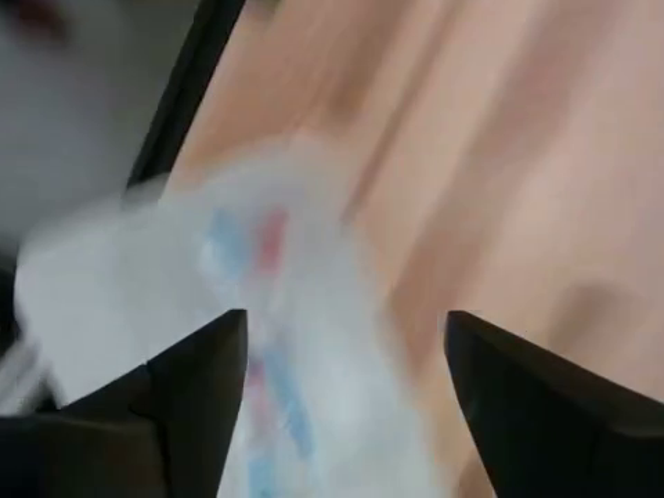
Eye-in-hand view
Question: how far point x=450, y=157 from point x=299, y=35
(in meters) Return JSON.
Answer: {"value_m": 0.103}

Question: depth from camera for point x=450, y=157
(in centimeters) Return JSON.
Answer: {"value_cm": 24.4}

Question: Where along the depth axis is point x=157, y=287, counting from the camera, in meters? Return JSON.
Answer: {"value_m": 0.214}

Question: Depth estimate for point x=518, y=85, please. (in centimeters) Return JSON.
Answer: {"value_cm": 24.1}

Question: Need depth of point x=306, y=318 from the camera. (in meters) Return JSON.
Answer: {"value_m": 0.251}

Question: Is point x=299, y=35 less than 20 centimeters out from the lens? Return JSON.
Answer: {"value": false}

